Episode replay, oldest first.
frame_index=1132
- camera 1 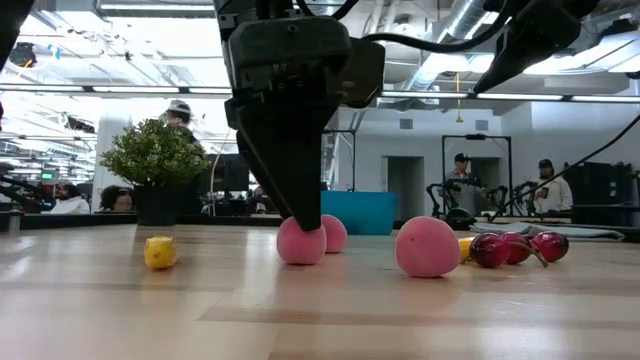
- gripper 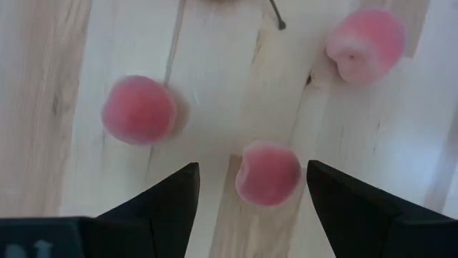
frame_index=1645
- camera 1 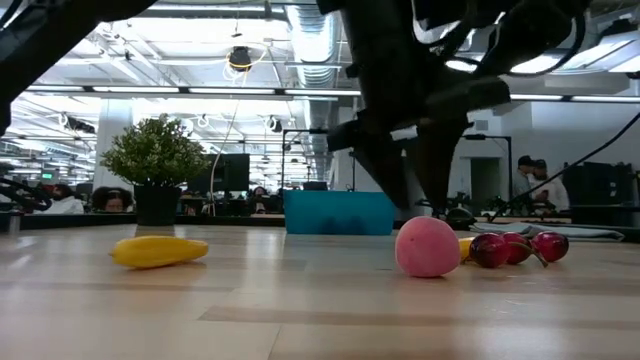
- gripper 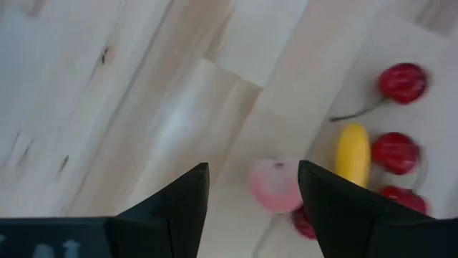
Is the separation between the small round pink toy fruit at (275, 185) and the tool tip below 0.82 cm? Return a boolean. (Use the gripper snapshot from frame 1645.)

false

